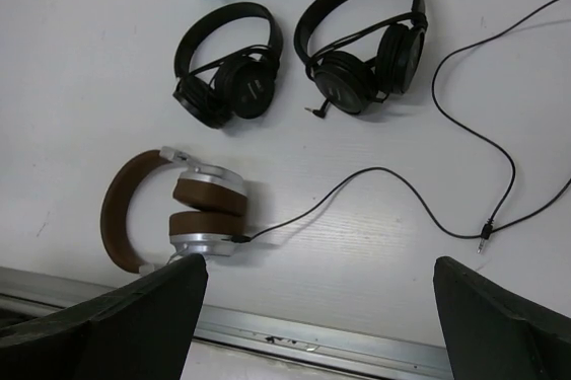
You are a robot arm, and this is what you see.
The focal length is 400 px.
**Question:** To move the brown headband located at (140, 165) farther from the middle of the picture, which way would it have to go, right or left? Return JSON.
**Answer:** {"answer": "left"}

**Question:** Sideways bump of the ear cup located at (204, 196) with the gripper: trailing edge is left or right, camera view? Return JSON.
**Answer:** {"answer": "right"}

